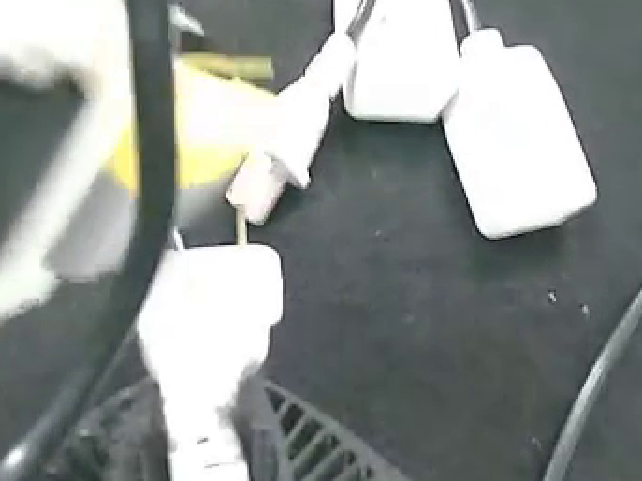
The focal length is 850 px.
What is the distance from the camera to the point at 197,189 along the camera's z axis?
232 millimetres

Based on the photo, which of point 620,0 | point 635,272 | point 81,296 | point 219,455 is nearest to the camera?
point 219,455

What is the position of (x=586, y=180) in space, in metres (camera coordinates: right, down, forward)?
(0.072, -0.016, 0.240)

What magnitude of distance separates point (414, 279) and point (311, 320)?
0.107 ft

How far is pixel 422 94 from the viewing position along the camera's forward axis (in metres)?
0.240

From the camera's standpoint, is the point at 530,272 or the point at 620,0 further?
the point at 620,0

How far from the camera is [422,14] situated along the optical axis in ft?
0.803

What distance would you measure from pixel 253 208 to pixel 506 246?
7.5 cm

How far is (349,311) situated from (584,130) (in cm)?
9.8

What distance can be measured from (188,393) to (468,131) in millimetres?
138

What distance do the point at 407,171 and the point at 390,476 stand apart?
0.154 metres

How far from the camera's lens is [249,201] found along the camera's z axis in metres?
0.227

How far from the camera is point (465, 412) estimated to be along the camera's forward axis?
0.750 feet

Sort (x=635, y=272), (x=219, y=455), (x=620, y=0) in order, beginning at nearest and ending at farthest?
1. (x=219, y=455)
2. (x=635, y=272)
3. (x=620, y=0)

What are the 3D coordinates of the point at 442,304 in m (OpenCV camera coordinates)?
(0.034, 0.018, 0.238)

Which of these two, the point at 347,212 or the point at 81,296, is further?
the point at 347,212

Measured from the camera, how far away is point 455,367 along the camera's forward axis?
23.3 centimetres

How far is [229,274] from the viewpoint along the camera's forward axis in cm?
14.2

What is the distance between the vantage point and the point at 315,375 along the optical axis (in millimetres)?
222

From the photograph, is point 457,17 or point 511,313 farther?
point 457,17

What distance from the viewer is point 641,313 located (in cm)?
25.0

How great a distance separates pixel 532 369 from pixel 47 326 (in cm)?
13.1

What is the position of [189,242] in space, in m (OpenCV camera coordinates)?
(-0.035, 0.000, 0.226)
